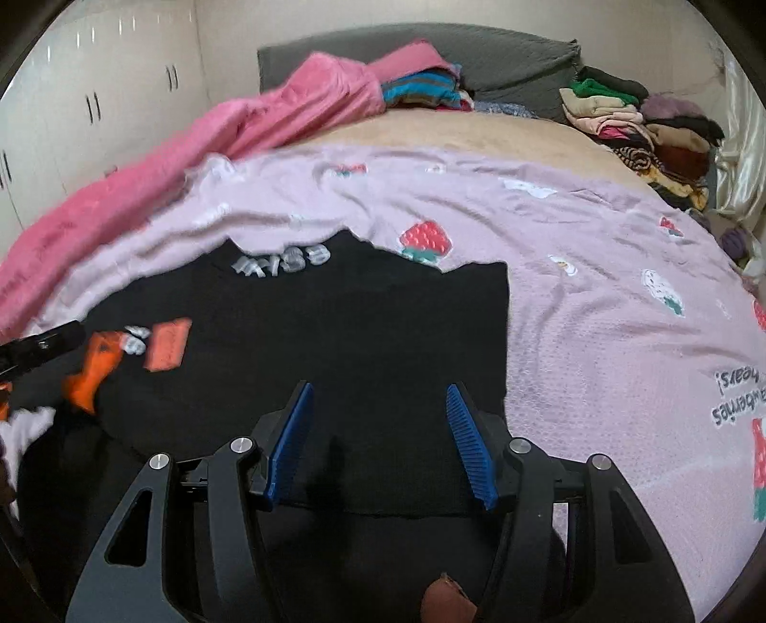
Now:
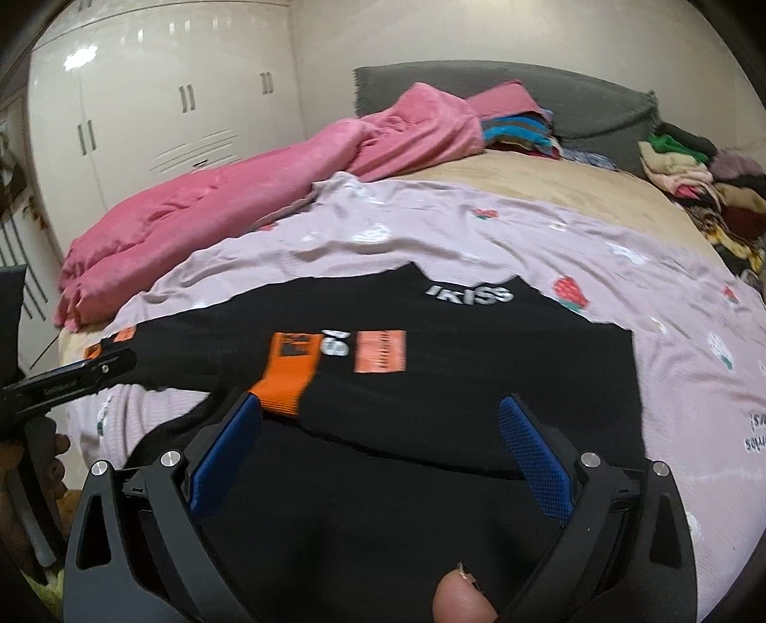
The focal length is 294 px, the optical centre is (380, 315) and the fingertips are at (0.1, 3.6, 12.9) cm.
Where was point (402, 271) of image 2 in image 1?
[222, 249]
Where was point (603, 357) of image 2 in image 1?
[448, 316]
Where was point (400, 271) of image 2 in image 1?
[220, 250]
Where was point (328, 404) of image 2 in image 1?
[122, 406]
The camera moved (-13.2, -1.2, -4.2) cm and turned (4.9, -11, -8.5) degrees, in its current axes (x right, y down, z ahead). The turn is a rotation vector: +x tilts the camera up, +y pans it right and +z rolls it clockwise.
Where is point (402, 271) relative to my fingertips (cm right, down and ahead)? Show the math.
In image 1: (222, 249)
Lens distortion: too large to triangulate
Depth by eye ≈ 34.1 cm
Right of the camera = (x - centre x) · depth / focal length = (402 - 380) · 34.1 / 294 = 2.6 cm
Down from the camera = (y - centre y) · depth / focal length = (271 - 315) · 34.1 / 294 = -5.1 cm
From the fingertips = (right, down, depth) - fingertips = (2.6, -5.1, 34.1) - (0.1, 3.6, 12.9) = (2.5, -8.7, 21.2) cm
Is that point where the fingertips would close? no
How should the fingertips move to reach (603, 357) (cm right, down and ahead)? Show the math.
In image 1: (448, 316)
Lens distortion: too large to triangulate
Depth by eye ≈ 21.7 cm
Right of the camera ≈ 21.1 cm
Down from the camera ≈ 4.0 cm
From the fingertips = (right, down, depth) - fingertips = (21.1, 4.0, 21.7) - (0.1, 3.6, 12.9) = (21.0, 0.4, 8.8) cm
Is that point where the fingertips would close? no
